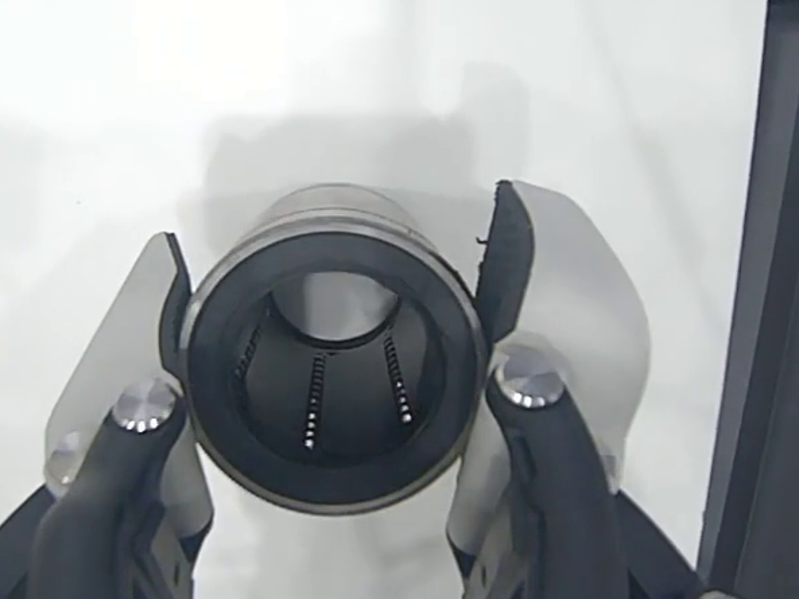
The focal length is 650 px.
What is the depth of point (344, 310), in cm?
15.6
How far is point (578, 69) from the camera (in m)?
0.159
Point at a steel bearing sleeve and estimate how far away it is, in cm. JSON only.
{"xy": [334, 385], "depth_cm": 13.3}
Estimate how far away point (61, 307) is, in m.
0.168
